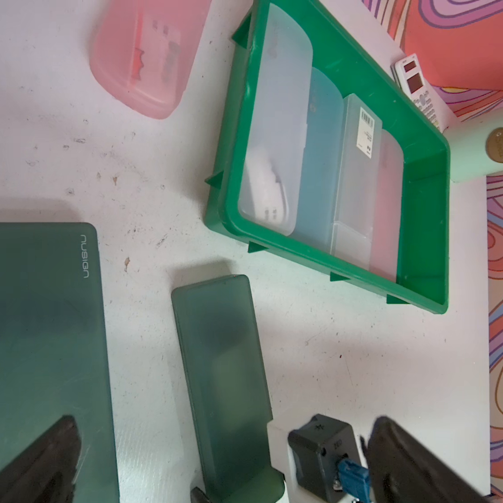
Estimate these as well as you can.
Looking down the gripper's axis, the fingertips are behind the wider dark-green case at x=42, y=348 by 7.9 cm.
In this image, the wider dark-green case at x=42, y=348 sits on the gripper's left.
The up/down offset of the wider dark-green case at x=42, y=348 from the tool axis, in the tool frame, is 3.8 cm down.
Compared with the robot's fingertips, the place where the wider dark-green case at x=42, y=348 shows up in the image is higher.
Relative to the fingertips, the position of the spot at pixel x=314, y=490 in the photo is lower.
